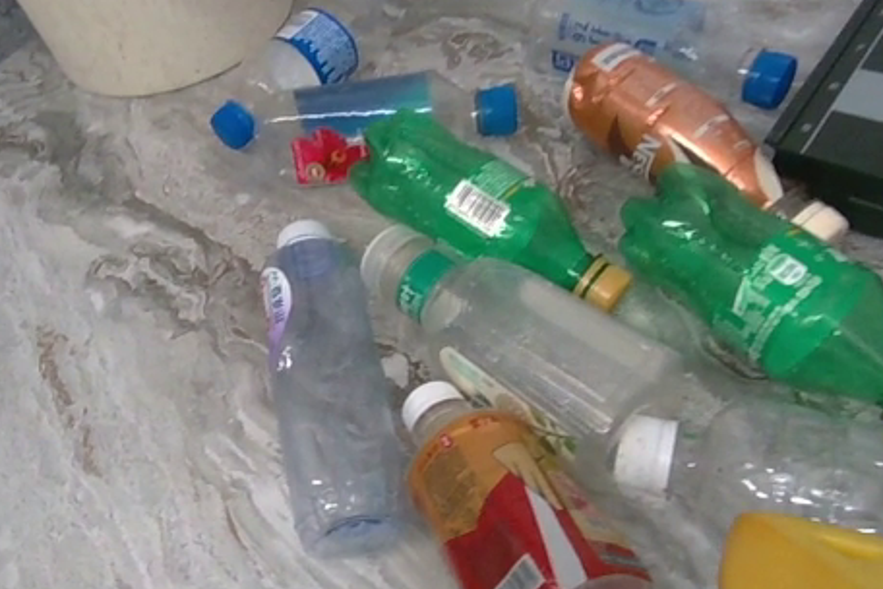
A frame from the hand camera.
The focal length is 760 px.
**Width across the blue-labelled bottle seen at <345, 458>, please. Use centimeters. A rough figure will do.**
About 5 cm.

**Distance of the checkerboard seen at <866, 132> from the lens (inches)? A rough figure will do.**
15 in or so.

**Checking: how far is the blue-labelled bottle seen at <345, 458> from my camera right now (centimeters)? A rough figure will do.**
Its depth is about 31 cm.

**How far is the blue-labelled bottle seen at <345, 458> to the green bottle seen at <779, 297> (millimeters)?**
Close to 194 mm.

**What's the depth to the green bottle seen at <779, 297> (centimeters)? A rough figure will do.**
32 cm, roughly.

